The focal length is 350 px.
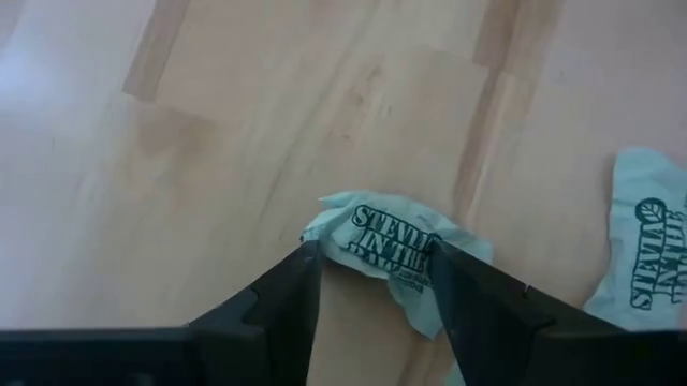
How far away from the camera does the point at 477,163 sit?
10.8 centimetres

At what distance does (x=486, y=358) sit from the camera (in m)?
0.074

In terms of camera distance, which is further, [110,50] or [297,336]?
[110,50]

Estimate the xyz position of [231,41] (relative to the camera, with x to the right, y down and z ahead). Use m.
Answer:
(-0.037, -0.051, 0.112)

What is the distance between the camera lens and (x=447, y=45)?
0.111m

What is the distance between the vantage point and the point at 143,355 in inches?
1.39

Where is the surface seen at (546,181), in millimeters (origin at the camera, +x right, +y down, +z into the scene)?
(62, -5, 107)

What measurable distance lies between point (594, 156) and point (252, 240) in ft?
0.359

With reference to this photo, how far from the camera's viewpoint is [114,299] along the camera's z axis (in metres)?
0.108

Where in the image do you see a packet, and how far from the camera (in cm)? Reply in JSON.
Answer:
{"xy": [392, 241], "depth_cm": 10.1}

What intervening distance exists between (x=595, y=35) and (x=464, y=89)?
45 mm

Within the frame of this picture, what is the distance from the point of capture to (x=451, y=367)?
10.4cm

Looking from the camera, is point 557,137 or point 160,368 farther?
point 557,137

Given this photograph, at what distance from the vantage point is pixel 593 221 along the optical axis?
4.17 inches

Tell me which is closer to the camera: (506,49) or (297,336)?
(297,336)

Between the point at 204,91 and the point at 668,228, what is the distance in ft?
0.478

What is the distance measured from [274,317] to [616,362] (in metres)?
0.050

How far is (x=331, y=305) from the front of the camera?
10.6cm
